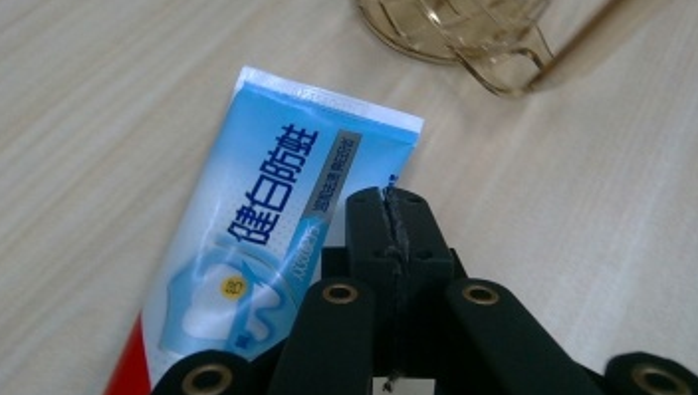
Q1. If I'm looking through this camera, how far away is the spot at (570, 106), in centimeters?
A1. 14.9 centimeters

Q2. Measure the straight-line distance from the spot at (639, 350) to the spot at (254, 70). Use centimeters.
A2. 14.3 centimeters

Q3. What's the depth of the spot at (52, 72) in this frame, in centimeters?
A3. 14.4 centimeters

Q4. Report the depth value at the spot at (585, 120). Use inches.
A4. 5.8 inches

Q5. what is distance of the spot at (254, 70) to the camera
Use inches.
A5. 5.7 inches

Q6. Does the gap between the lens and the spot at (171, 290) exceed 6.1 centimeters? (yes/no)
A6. Yes

